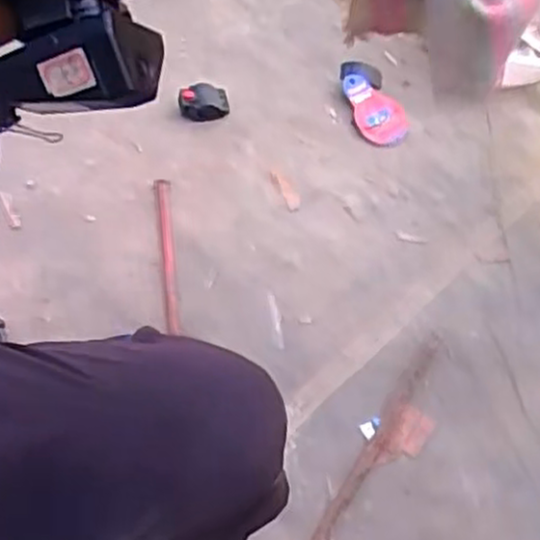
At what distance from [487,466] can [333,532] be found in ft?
0.74

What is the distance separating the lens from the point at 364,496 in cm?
87.9

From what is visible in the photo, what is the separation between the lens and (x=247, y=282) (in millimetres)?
1008

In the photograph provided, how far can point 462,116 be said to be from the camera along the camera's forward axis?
3.840 feet

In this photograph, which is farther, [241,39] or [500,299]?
[241,39]

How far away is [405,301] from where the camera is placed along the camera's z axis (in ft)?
3.31

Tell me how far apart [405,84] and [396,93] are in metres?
0.02

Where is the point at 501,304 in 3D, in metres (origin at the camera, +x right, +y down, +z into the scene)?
(0.328, 0.049, 1.040)

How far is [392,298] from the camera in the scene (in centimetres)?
100.6

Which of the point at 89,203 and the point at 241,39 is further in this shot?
the point at 241,39

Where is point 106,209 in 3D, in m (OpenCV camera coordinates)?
(-0.221, -0.081, 1.018)

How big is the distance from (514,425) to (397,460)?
0.18m

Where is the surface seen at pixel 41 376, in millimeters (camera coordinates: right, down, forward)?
(-132, 62, 428)

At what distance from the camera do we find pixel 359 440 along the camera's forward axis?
911 millimetres

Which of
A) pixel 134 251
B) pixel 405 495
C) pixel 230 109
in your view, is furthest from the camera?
pixel 230 109

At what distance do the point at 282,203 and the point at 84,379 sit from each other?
2.144 ft

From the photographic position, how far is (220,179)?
1.07 metres

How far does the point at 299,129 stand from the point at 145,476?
799 mm

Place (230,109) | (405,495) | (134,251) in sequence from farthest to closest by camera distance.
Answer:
(230,109) → (134,251) → (405,495)

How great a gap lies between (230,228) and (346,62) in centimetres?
36.2

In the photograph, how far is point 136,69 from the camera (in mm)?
293

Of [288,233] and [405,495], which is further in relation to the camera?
[288,233]

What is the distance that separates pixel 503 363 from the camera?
1.01 m
